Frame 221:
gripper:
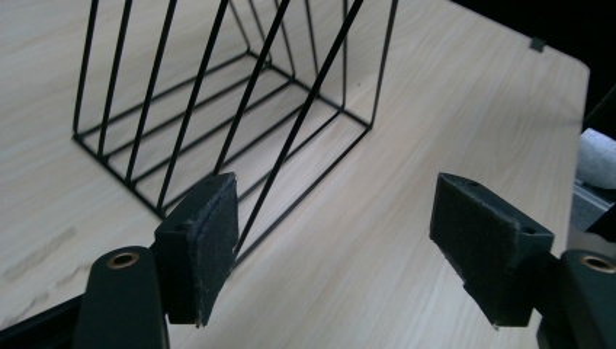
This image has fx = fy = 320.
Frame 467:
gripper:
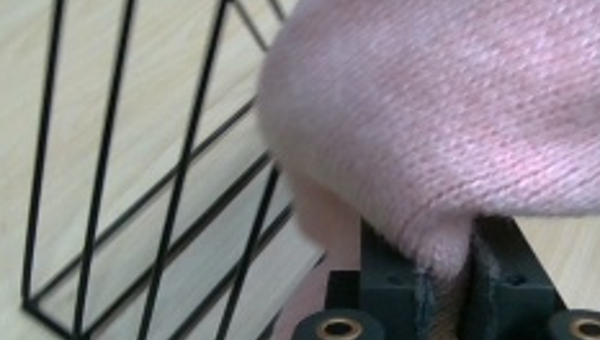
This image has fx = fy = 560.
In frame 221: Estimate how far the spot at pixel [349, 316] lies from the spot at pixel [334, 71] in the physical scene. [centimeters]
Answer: Around 25.8 cm.
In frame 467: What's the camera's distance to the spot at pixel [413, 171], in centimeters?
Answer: Around 8.5 cm.
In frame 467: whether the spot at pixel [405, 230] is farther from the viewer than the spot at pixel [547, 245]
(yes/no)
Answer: No.
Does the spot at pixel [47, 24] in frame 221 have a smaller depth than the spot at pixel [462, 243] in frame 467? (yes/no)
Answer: No.
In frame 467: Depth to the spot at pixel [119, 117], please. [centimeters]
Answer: Around 34.3 cm.
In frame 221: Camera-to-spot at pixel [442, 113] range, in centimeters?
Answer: Around 34.4 cm.
